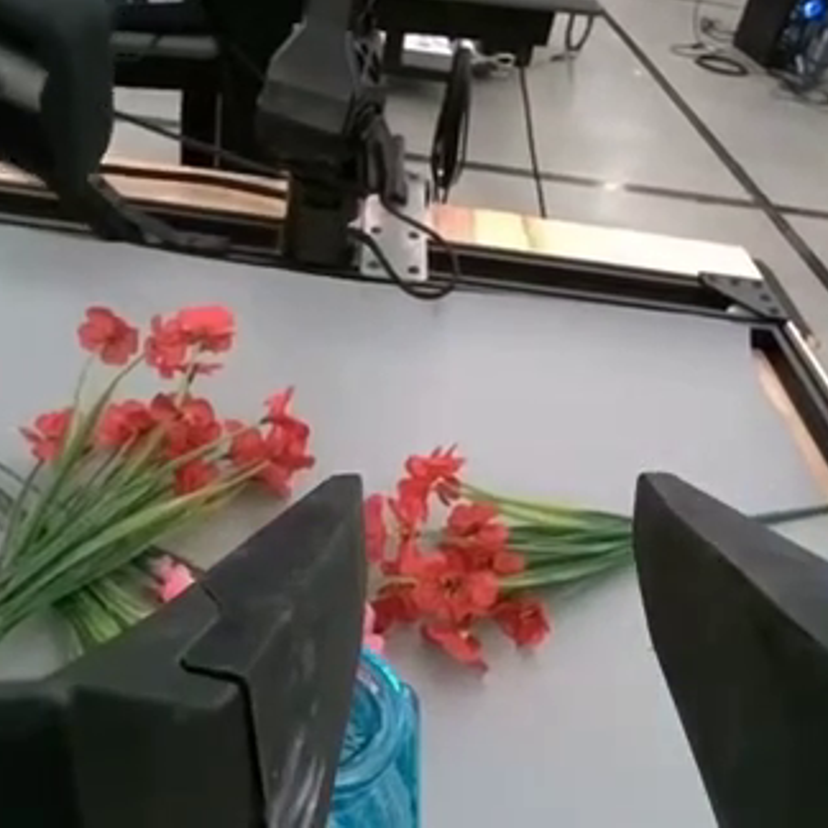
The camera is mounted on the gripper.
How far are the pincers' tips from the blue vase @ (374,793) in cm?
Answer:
~16.2 cm
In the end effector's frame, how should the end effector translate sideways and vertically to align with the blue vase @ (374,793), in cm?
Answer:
2.4 cm left and 13.8 cm down
